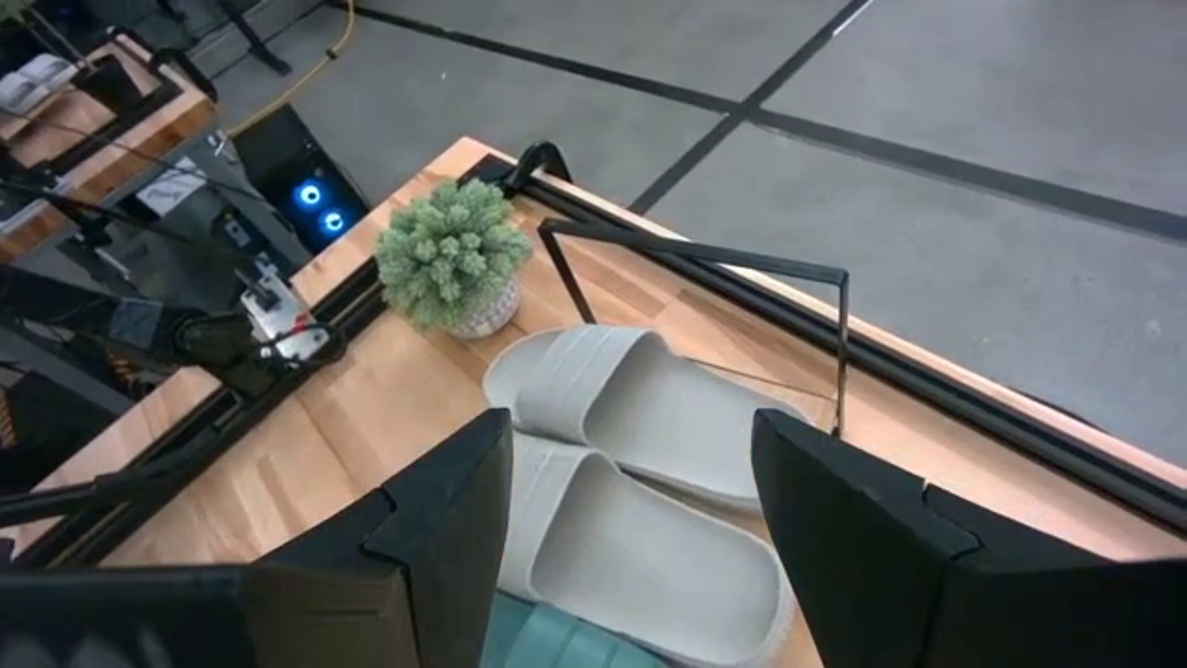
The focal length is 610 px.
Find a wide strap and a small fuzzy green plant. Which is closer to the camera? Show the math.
Wide strap: pixel (562, 386), depth ≈ 41.7 cm
Small fuzzy green plant: pixel (451, 251), depth ≈ 52.8 cm
Comparison: 41.7 < 52.8
Answer: wide strap
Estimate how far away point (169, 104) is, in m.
1.42
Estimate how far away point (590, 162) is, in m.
2.25
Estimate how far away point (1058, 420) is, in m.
0.39
